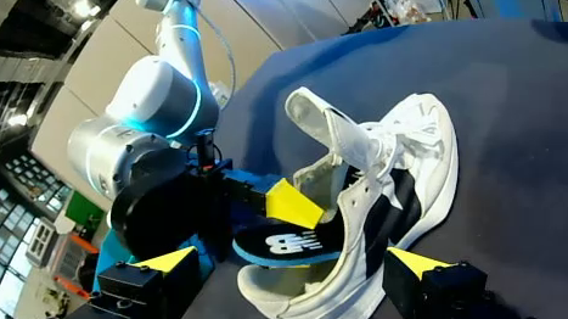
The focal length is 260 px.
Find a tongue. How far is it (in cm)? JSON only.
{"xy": [348, 136], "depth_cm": 16.5}
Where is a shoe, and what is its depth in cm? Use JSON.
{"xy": [383, 184], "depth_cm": 19.7}
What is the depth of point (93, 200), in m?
2.04
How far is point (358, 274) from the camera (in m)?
0.18
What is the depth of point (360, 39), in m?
0.59
